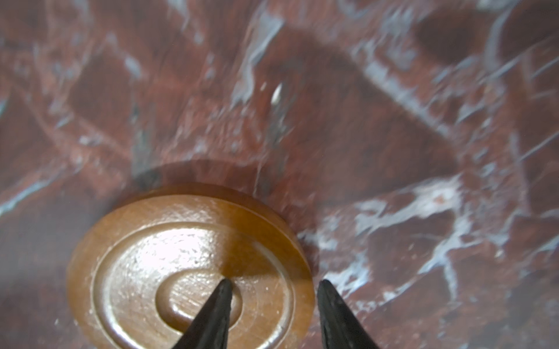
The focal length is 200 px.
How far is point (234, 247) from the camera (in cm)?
8.1
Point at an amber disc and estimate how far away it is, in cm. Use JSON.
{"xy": [152, 259], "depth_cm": 8.1}
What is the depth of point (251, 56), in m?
0.070
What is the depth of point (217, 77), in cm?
7.1
